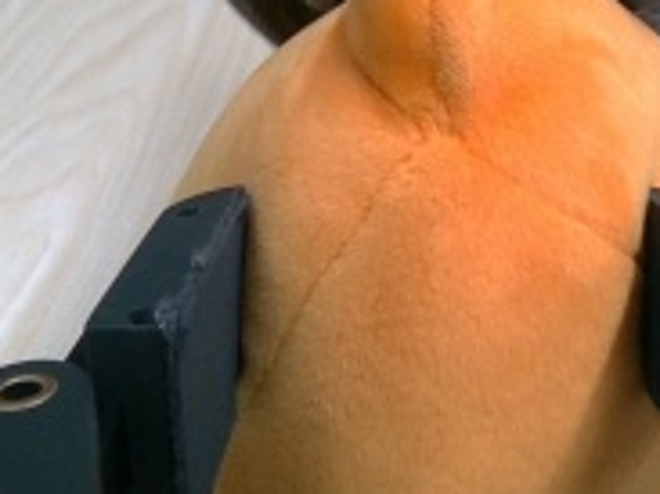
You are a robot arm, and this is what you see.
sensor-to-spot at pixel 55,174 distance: 0.250 m
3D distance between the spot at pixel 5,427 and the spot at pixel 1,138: 0.215 m
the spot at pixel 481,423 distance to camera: 0.086 m
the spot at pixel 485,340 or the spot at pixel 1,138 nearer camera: The spot at pixel 485,340
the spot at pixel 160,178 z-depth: 0.254 m
